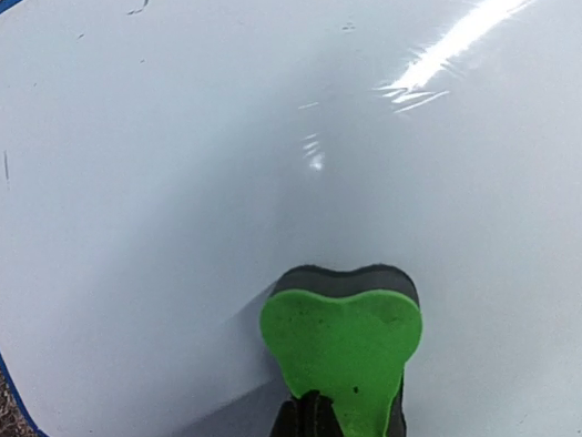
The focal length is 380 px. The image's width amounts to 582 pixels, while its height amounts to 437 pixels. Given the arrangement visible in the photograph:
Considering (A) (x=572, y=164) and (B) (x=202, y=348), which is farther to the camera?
(B) (x=202, y=348)

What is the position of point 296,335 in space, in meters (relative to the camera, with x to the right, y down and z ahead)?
(0.001, 0.028, 0.089)

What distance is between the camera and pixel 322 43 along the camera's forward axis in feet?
0.295

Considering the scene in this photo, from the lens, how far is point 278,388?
11.6 centimetres

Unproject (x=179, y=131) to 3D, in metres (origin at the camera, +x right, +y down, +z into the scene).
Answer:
(-0.031, -0.024, 0.101)

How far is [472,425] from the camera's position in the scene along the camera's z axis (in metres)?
0.107

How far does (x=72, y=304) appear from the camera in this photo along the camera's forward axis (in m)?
0.123

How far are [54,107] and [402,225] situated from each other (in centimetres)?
11.6

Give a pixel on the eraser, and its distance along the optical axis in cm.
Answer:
(341,338), 8.8 cm

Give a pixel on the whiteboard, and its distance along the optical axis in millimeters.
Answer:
(285, 145), 98 millimeters

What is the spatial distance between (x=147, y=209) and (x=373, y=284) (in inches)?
2.67

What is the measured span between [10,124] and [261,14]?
10.0 cm

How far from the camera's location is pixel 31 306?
0.422 ft

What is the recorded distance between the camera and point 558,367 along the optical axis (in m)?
0.097

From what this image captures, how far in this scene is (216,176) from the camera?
10.3cm

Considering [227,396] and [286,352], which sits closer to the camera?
[286,352]

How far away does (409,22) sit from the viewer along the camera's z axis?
0.084 metres

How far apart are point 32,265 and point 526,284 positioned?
16.9 cm

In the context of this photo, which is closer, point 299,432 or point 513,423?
point 299,432
